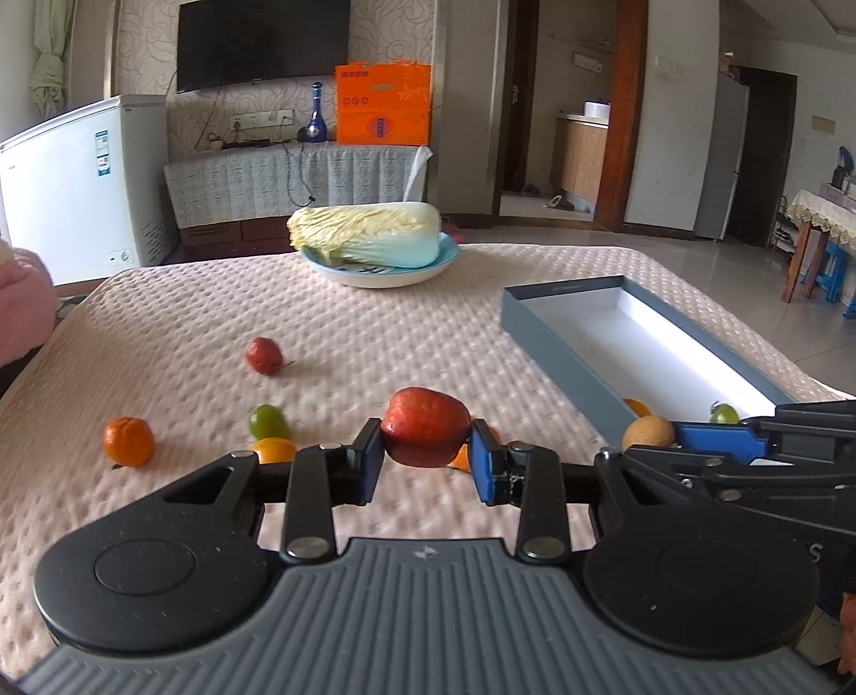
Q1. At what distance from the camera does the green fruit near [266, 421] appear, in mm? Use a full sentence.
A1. Along the camera's viewing axis, the green fruit near [266, 421] is 246 mm out.

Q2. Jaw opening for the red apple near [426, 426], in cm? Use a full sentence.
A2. The true width of the red apple near [426, 426] is 3.2 cm.

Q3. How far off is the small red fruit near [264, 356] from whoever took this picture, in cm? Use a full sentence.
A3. The small red fruit near [264, 356] lies at roughly 30.8 cm from the camera.

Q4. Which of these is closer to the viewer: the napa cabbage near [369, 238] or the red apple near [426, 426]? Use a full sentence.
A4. Between the napa cabbage near [369, 238] and the red apple near [426, 426], the lens is nearest to the red apple.

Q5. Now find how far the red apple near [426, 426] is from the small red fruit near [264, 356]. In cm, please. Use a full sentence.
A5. The actual distance between the small red fruit near [264, 356] and the red apple near [426, 426] is close to 21.5 cm.

